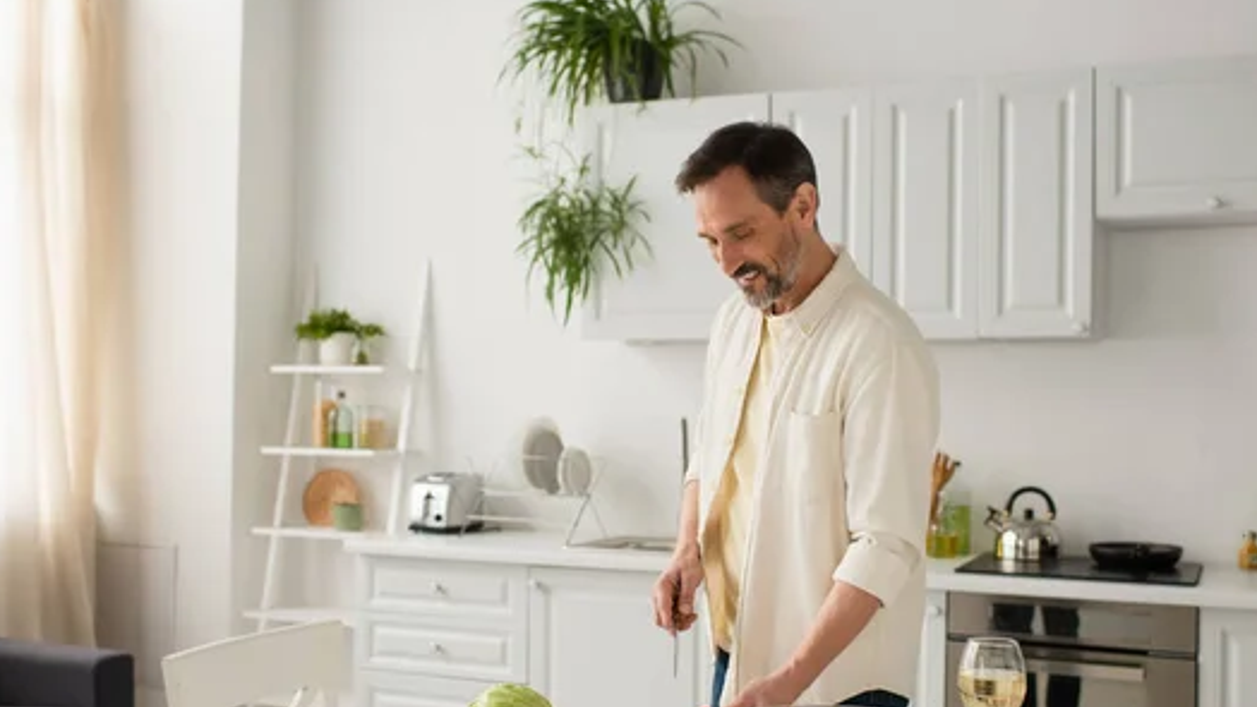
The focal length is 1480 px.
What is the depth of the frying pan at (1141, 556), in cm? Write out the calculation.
Endpoints: (1090, 556), (1182, 556)
True size ≈ 23.9 cm
Apparent size = 1182 − 1090 = 92 px
Distance = focal length × true size / apparent size = 1480 × 23.9 / 92 = 384.5 cm
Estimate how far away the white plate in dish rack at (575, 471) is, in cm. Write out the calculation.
Endpoints: (575, 447), (575, 497)
True size ≈ 15.4 cm
Apparent size = 497 − 447 = 50 px
Distance = focal length × true size / apparent size = 1480 × 15.4 / 50 = 455.8 cm
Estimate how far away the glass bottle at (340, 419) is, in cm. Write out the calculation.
Endpoints: (339, 390), (340, 448)
True size ≈ 19.9 cm
Apparent size = √((340 − 339)² + (448 − 390)²) = 58 px
Distance = focal length × true size / apparent size = 1480 × 19.9 / 58 = 507.8 cm
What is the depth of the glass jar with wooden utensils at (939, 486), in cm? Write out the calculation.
Endpoints: (951, 457), (927, 547)
True size ≈ 26.0 cm
Apparent size = √((951 − 927)² + (547 − 457)²) = 93 px
Distance = focal length × true size / apparent size = 1480 × 26.0 / 93 = 413.8 cm
